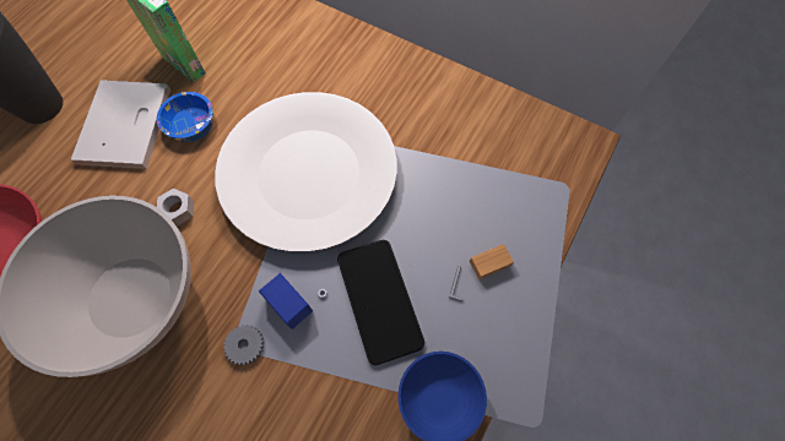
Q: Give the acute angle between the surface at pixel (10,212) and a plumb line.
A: 53 degrees.
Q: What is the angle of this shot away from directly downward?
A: 23 degrees.
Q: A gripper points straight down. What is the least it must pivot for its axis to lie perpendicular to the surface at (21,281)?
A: 72 degrees.
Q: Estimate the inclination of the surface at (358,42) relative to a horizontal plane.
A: 0 degrees.
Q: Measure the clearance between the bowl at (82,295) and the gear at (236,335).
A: 5.7cm.
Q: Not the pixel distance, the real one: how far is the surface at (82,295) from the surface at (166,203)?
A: 14.3cm.
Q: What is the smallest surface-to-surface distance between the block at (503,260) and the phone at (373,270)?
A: 8.6cm.
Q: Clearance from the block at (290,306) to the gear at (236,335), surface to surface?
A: 2.8cm.
